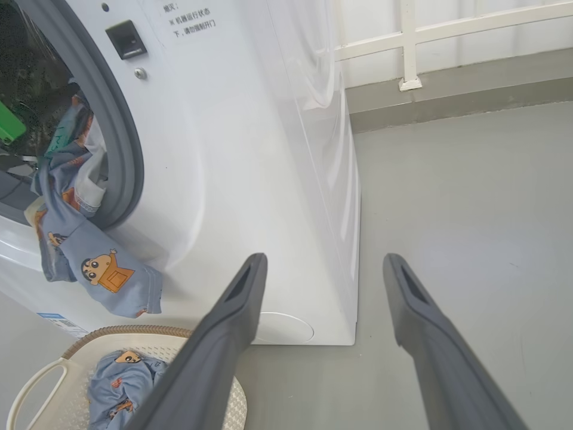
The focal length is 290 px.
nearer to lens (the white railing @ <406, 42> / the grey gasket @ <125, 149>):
grey gasket
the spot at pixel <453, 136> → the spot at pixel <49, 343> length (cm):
112.9
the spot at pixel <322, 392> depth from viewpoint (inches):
16.4
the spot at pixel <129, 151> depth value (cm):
27.8
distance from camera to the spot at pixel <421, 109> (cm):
85.0
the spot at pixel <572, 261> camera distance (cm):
42.6
